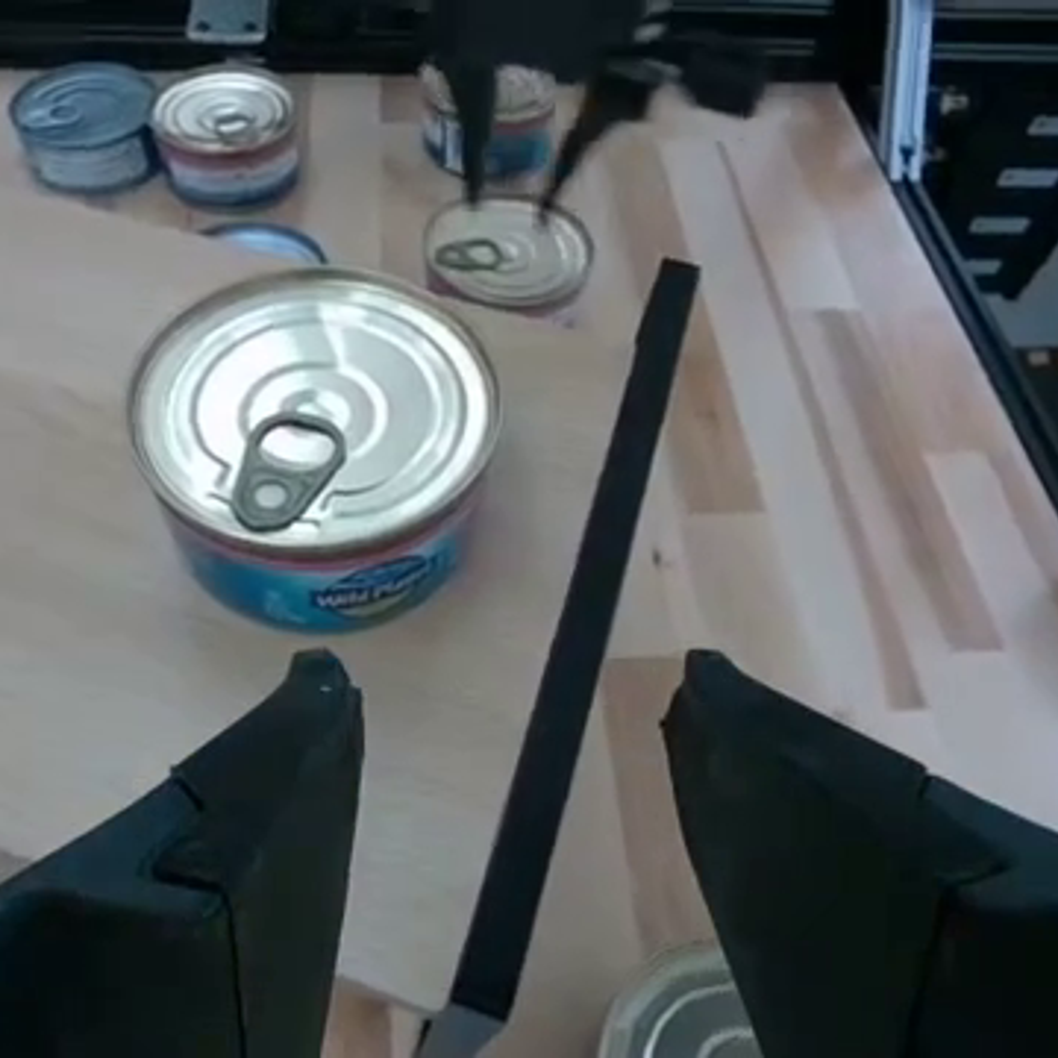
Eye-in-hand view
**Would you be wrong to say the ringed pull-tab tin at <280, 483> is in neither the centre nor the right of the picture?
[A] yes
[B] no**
B

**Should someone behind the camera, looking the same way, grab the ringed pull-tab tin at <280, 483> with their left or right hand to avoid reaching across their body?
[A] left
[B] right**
A

